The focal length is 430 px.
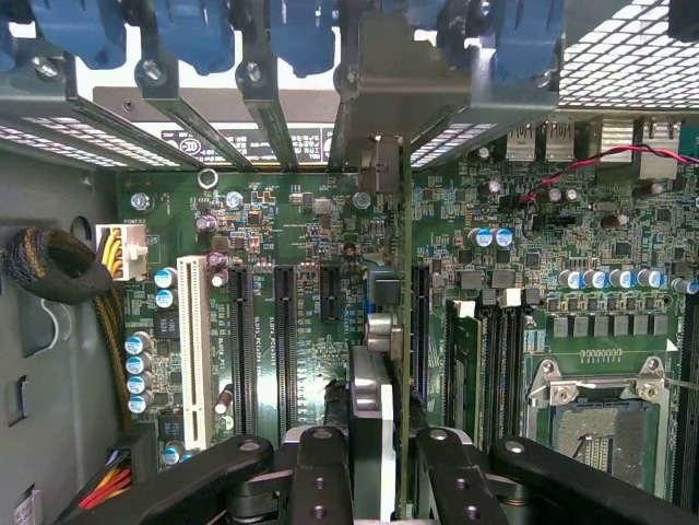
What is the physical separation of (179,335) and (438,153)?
0.446ft

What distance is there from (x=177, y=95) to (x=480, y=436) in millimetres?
197

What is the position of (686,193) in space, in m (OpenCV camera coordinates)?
(0.167, -0.037, 0.211)

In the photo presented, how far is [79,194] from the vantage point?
0.568 feet

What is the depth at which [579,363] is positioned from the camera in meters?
0.214

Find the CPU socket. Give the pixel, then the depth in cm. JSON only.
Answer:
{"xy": [595, 410], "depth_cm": 21.5}

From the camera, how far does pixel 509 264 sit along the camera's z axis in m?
0.207

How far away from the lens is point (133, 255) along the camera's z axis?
176mm

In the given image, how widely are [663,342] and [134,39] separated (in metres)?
0.255

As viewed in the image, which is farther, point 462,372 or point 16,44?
point 462,372

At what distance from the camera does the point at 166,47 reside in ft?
0.253

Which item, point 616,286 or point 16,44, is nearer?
point 16,44

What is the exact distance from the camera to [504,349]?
208 mm

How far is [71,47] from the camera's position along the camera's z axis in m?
0.077

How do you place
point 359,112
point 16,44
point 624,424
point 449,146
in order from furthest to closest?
point 624,424
point 449,146
point 359,112
point 16,44

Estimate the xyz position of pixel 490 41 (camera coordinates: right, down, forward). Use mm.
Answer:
(28, -45, 85)

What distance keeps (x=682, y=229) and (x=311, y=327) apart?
190 mm

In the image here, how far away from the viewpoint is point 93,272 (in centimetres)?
15.3

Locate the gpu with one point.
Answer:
(377, 383)
